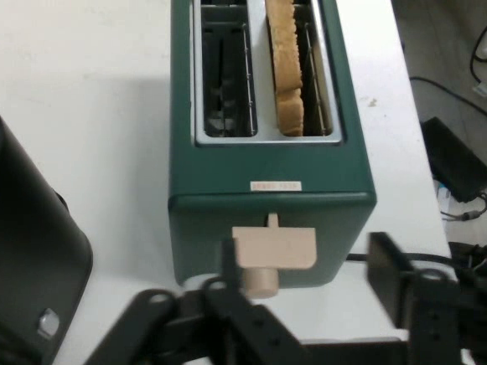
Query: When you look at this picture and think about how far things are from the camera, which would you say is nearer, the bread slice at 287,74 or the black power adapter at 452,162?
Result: bread slice
